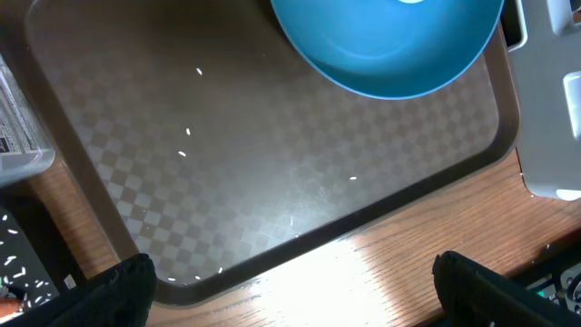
The distance separating the blue plate at (392, 48) from the fingertips is 25 centimetres.
The brown tray at (237, 162) lies to the gripper's left.
In the gripper's forward direction, the gap from the tips to the brown tray at (237, 162) measures 17 centimetres.
